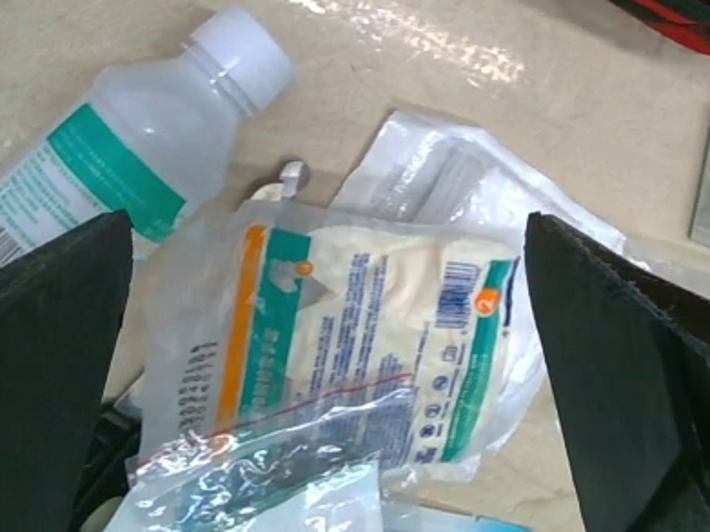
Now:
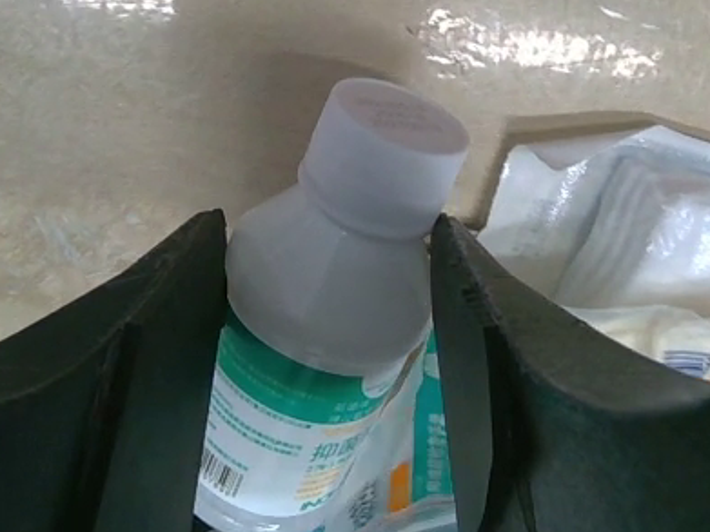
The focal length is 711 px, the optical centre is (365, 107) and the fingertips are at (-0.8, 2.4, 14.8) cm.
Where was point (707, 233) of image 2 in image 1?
[506, 194]
